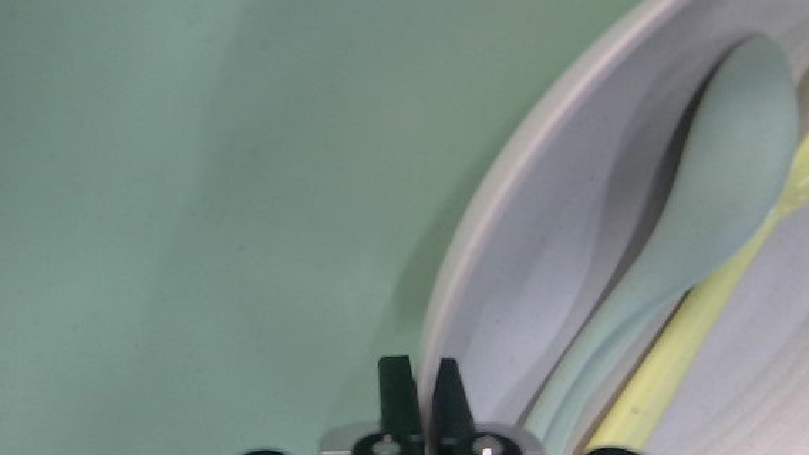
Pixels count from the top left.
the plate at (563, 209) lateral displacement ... right: 3.8 centimeters
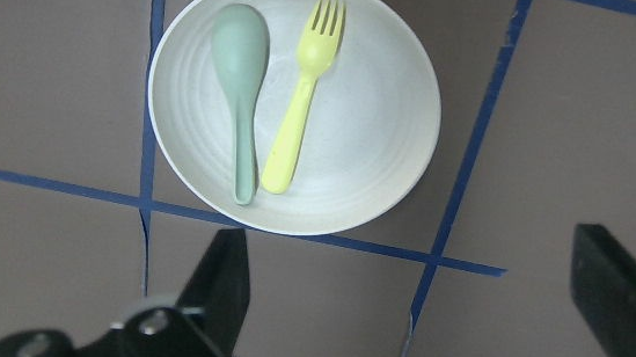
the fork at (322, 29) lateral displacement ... left: 4.8 centimeters
